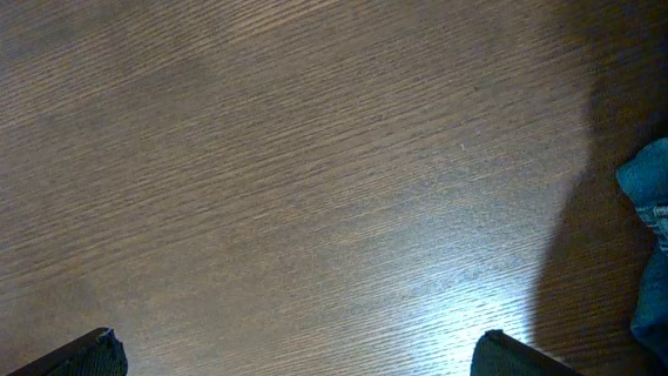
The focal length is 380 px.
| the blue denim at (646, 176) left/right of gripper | right |
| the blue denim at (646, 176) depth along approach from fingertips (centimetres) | 13.9 |
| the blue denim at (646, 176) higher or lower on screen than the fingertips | higher |
